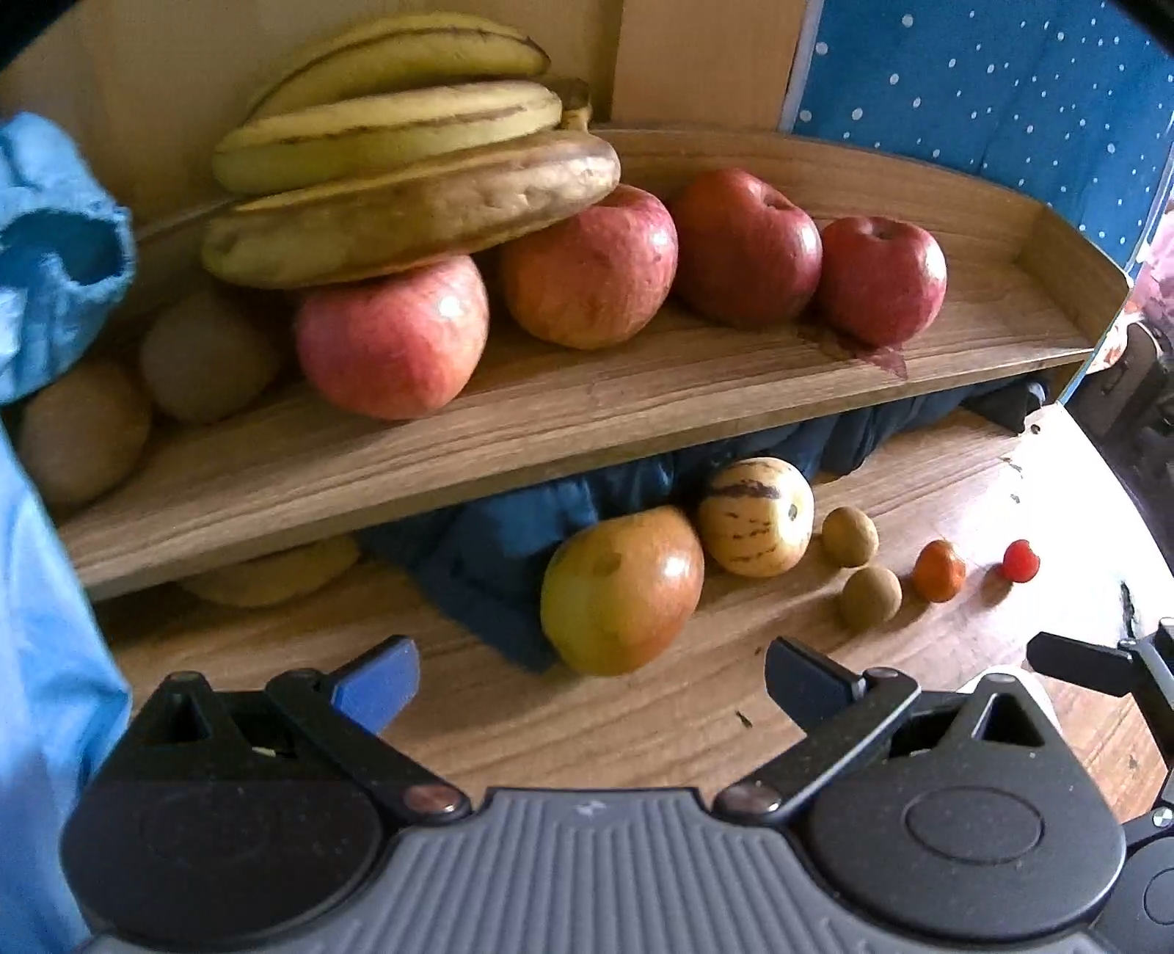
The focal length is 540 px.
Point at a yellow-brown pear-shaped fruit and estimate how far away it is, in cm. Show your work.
Pixel: (621, 591)
Edges: (543, 633), (703, 553)
Apparent span = √((703 − 543)² + (633 − 553)²) = 179 px
Real span ≈ 6.2 cm
Depth = focal length × real span ÷ apparent span = 540 × 6.2 ÷ 179 = 18.7 cm
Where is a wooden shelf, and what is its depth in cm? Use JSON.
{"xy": [558, 412], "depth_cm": 18.1}
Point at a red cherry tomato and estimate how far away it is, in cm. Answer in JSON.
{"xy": [1021, 560], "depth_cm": 22.1}
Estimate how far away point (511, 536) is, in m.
0.186
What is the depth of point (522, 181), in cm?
12.1
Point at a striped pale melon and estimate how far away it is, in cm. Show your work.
Pixel: (756, 516)
Edges: (755, 458), (755, 578)
Apparent span = 578 − 458 = 120 px
Real span ≈ 4.7 cm
Depth = focal length × real span ÷ apparent span = 540 × 4.7 ÷ 120 = 21.1 cm
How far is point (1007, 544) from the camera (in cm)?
24.4
